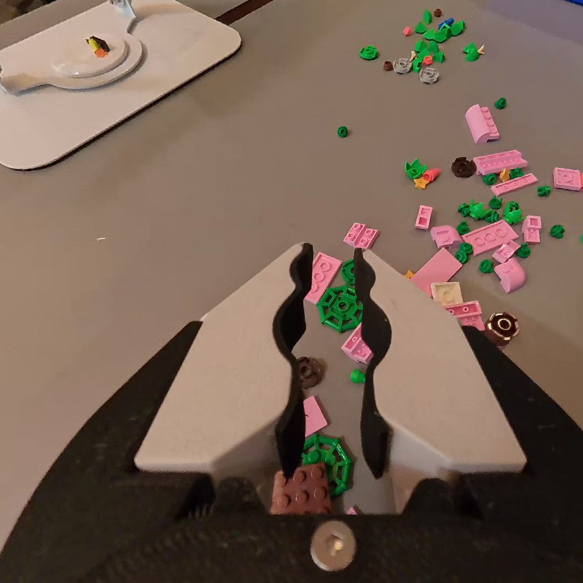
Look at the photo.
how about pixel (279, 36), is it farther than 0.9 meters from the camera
No
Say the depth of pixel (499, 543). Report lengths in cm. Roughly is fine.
Approximately 5 centimeters.
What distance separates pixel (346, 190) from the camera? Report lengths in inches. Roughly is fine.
Approximately 10 inches.
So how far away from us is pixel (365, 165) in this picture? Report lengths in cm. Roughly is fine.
It's roughly 27 centimeters from the lens.
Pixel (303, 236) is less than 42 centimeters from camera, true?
Yes
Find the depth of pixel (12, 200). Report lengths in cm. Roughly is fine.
That's 29 centimeters.
